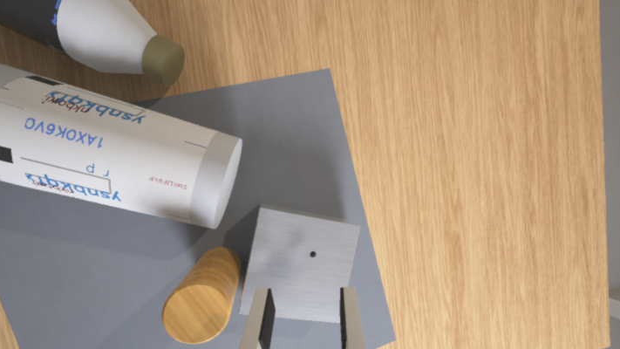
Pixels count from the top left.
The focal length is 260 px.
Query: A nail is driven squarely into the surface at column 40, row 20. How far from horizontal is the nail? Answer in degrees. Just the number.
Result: 51
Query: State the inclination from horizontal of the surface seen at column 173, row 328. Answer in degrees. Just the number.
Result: 1
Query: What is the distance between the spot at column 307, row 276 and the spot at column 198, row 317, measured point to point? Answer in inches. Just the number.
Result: 3
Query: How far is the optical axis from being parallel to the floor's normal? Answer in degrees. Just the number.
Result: 10
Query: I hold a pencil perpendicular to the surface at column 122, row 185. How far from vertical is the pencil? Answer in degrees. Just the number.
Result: 28
